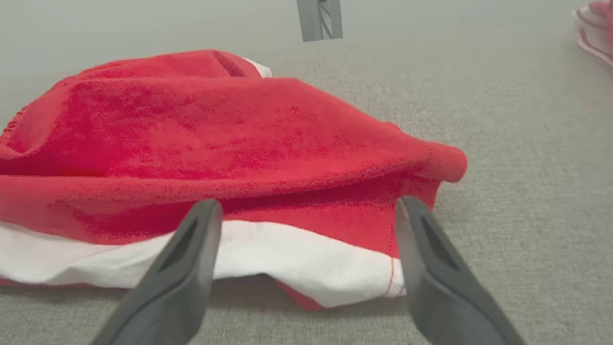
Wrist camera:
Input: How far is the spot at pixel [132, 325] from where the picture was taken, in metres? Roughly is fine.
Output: I'd estimate 0.07 metres.
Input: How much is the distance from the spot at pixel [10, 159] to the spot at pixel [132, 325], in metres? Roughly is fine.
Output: roughly 0.17 metres
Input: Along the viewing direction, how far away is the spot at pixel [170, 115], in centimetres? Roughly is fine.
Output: Somewhere near 21 centimetres.
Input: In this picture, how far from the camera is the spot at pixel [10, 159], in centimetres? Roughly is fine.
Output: 20 centimetres.
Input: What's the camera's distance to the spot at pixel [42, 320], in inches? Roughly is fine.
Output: Somewhere near 8 inches.
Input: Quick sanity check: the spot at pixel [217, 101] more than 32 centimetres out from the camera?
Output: no
